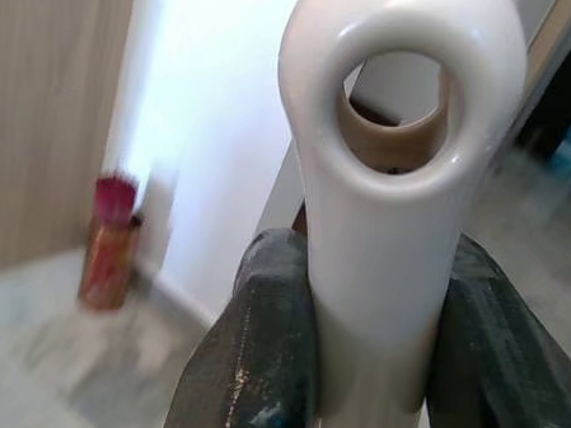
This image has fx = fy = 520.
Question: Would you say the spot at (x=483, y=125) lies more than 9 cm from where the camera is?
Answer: Nope.

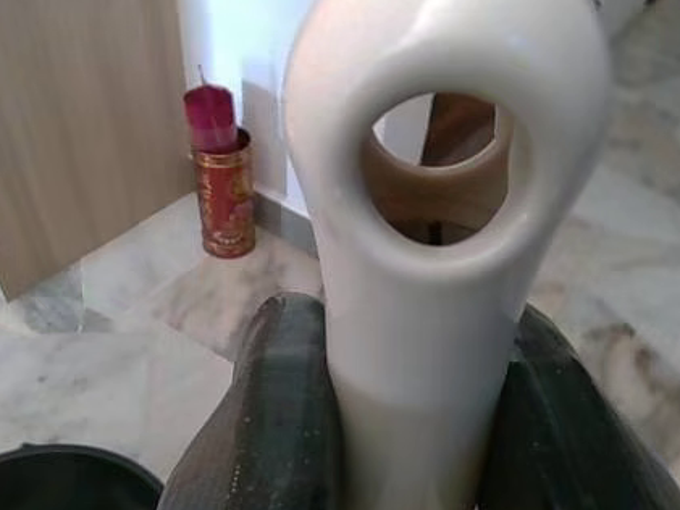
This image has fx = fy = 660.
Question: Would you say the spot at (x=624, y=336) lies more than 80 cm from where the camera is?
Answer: Yep.

